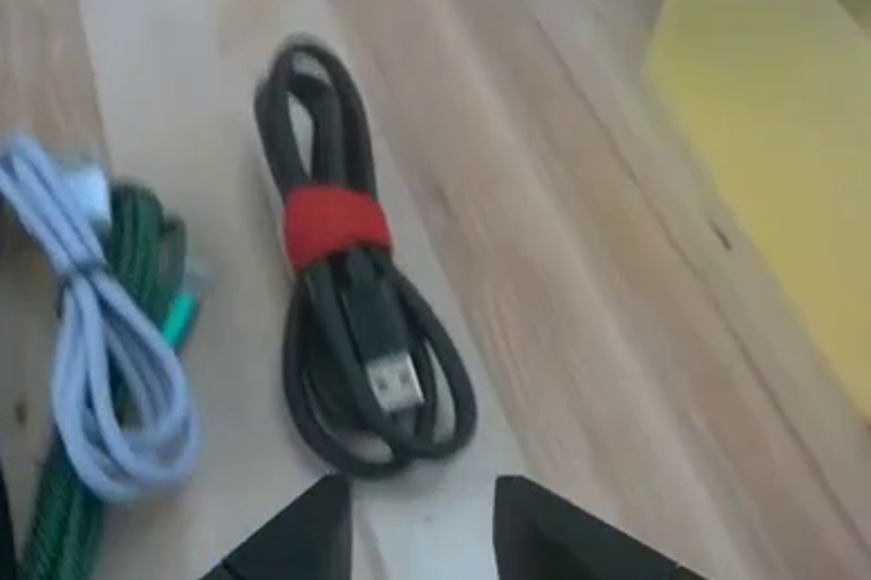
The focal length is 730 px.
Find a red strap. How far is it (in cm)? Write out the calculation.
Location: (336, 222)
Edge pixels: (284, 233), (382, 209)
Size in the image = √((382 − 284)² + (233 − 209)²) = 101 px
Actual size ≈ 2.7 cm
Depth = focal length × actual size / size in the image = 730 × 2.7 / 101 = 19.5 cm
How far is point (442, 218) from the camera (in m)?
0.228
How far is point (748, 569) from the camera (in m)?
0.182
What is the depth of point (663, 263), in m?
0.227
